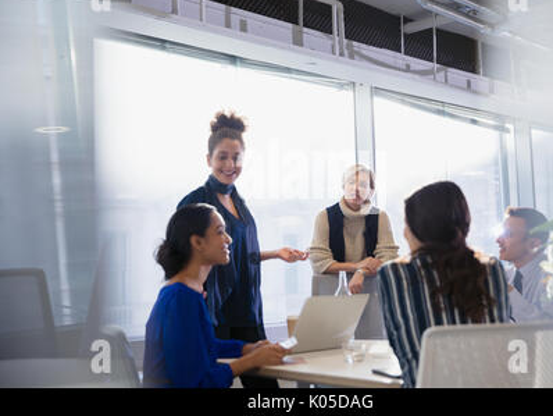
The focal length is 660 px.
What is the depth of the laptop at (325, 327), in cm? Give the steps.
Edge pixels: (291, 352), (368, 295)
Real span ≈ 33.0 cm
Apparent span = sqrt((368 - 291)^2 + (352 - 295)^2) = 96 px
Distance = focal length * real span / apparent span = 660 * 33.0 / 96 = 226.9 cm
